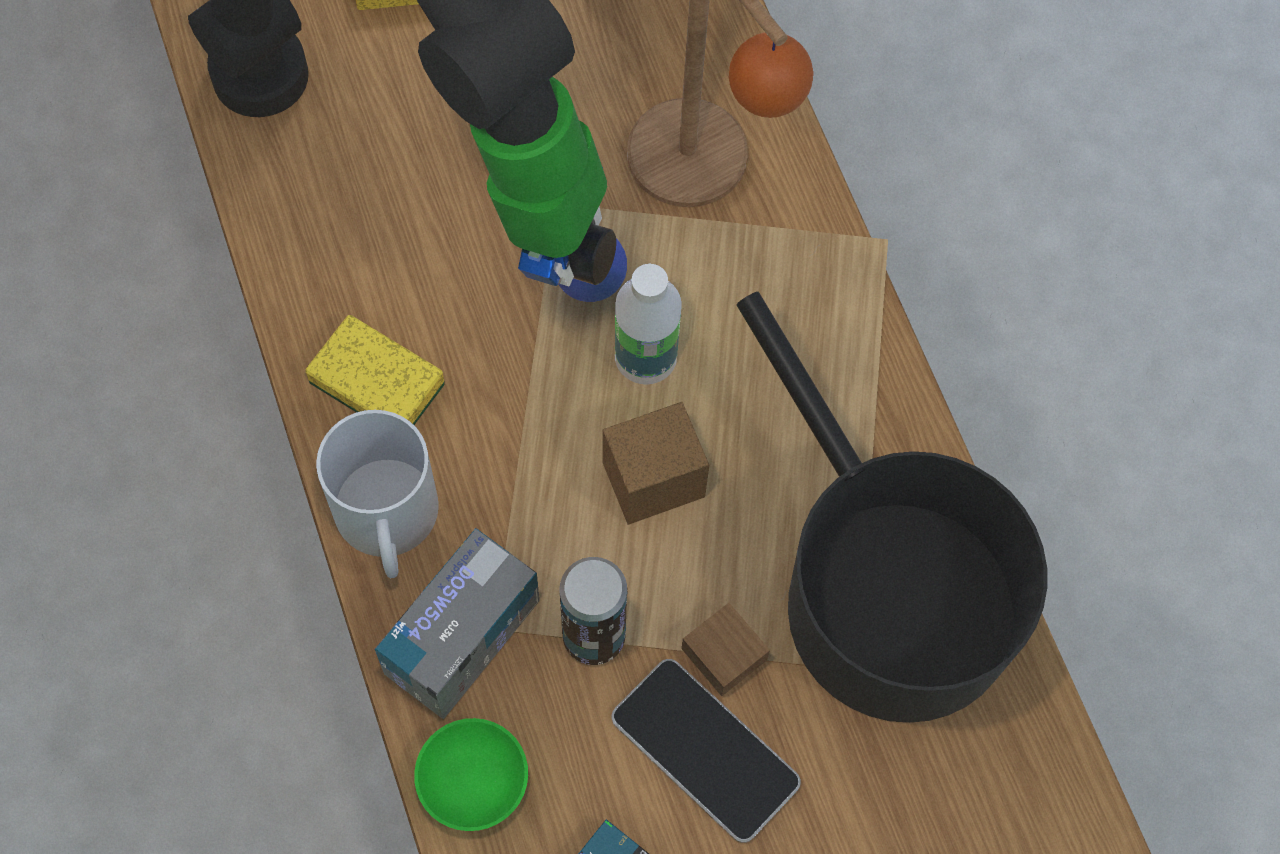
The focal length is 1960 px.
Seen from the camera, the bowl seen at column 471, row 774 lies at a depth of 1.6 meters.
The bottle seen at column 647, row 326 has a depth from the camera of 1.6 meters.
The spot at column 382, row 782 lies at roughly 2.3 meters from the camera.
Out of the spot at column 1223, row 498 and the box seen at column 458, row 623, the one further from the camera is the spot at column 1223, row 498.
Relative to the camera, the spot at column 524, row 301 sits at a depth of 1.8 meters.
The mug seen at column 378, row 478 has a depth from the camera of 1.7 meters.
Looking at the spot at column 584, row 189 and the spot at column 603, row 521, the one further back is the spot at column 603, row 521.
